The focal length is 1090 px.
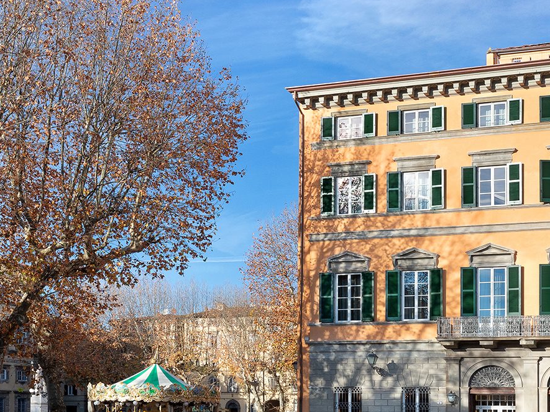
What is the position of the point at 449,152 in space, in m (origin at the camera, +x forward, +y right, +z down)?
(37.37, 5.87, -1.79)

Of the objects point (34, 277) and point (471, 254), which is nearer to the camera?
point (34, 277)

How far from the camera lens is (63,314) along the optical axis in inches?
1284

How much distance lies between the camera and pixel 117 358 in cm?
6914

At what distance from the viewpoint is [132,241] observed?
103 ft

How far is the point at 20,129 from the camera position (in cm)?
3040

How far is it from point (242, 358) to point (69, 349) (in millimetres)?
26062

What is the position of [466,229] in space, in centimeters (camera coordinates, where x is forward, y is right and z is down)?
(3683, 634, 78)

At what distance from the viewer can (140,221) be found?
104ft

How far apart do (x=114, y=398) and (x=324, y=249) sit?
595 inches

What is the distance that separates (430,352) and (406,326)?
1166 millimetres

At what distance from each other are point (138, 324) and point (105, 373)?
27.3 feet

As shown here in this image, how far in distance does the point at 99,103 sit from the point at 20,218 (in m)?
4.19

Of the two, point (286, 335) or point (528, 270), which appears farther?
point (286, 335)

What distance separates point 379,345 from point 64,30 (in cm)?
1504

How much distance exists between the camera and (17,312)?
97.3 ft

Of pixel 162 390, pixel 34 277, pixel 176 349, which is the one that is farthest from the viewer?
pixel 176 349

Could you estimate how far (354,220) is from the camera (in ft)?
125

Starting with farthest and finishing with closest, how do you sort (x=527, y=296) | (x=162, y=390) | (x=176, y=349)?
(x=176, y=349)
(x=162, y=390)
(x=527, y=296)

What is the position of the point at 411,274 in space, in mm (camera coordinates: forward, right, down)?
(37294, 4609, 2329)

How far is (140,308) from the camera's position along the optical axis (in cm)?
7725

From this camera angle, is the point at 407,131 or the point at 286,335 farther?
the point at 286,335

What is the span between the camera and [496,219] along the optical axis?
36590mm
